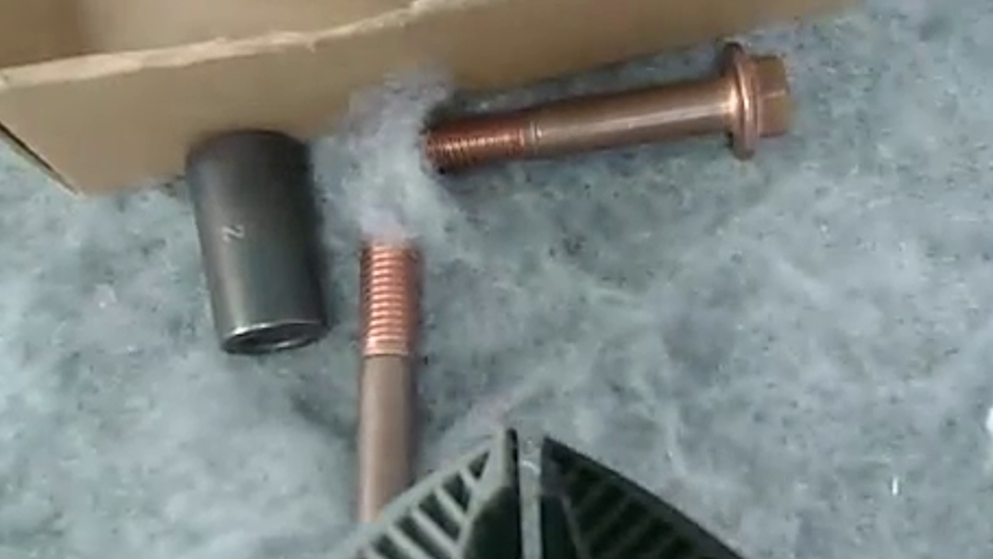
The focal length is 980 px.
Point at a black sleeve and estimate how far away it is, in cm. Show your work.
Pixel: (258, 239)
Opposite edges: (242, 131), (274, 350)
Span in pixels = √((274 − 242)² + (350 − 131)²) = 221 px
Physical span ≈ 3.8 cm
Distance from the camera = focal length × physical span / span in pixels = 980 × 3.8 / 221 = 16.9 cm
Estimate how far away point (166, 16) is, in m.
0.185
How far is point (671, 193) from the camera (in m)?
0.183
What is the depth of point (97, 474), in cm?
16.1
